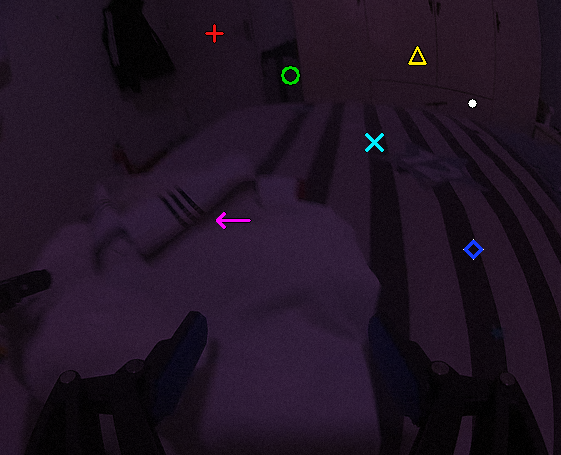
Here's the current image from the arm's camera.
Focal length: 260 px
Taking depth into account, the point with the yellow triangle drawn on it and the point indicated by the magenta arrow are 156.8 centimetres apart.
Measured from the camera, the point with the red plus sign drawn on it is 175.6 centimetres away.
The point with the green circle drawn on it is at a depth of 150.8 centimetres.
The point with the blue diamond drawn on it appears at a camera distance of 25.4 centimetres.
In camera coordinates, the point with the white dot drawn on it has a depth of 109.6 centimetres.
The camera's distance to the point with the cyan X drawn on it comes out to 53.1 centimetres.
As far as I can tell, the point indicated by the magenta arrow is 18.3 centimetres from the camera.
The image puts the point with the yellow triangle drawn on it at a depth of 106.7 centimetres.
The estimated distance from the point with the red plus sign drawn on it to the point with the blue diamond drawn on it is 247.9 centimetres.
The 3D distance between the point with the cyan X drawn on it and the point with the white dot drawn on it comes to 125.5 centimetres.
